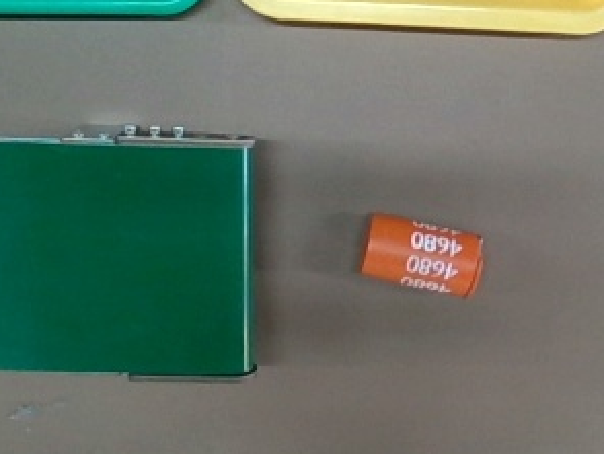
The real-world distance between the surface at (434,42) and the surface at (44,422) is approximately 40.3 centimeters.
The real-world distance between the surface at (448,103) and the surface at (331,383) is approximately 22.5 centimeters.
The real-world distance between the surface at (529,300) and the surface at (311,153) is approximately 19.4 centimeters.
The surface at (448,103) lies at roughly 54.3 centimeters from the camera.
The surface at (311,153) lies at roughly 55.6 centimeters from the camera.
Seen from the camera, the surface at (319,368) lies at a depth of 59.7 centimeters.
